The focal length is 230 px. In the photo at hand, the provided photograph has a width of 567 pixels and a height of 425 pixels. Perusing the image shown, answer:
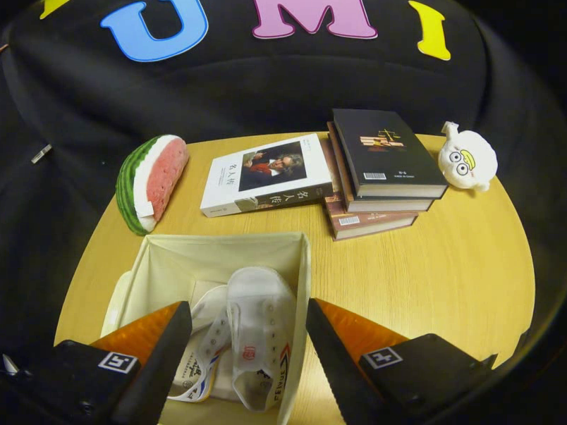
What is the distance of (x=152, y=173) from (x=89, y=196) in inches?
24.81

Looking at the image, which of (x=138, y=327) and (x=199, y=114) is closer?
(x=138, y=327)

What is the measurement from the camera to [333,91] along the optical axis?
618 mm

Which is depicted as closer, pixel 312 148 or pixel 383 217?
pixel 383 217

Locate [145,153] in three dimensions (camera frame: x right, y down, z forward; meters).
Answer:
(-0.326, -0.167, 0.469)

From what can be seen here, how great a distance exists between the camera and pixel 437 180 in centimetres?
32.2

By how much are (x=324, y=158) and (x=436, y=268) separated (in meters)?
0.32

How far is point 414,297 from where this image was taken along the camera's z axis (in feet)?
1.04

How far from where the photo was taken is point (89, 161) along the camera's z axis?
0.70m

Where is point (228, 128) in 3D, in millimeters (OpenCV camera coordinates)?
(-179, -327, 720)

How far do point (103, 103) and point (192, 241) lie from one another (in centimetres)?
78.0

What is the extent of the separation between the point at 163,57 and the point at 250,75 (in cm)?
28.2

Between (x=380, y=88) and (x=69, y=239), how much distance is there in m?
1.35

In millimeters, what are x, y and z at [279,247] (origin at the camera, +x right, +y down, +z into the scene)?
(-4, 41, 238)

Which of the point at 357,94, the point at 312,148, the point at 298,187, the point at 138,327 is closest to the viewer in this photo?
the point at 138,327

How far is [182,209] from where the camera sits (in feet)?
1.66

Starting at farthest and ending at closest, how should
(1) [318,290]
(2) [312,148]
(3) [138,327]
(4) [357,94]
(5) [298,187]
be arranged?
(4) [357,94] → (2) [312,148] → (5) [298,187] → (1) [318,290] → (3) [138,327]

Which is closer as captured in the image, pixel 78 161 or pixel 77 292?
pixel 77 292

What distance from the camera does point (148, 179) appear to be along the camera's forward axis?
1.466 ft

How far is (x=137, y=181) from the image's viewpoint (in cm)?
43.7

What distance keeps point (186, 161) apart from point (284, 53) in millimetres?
465

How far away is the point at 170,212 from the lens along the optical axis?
1.671ft

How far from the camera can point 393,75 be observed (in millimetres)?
546
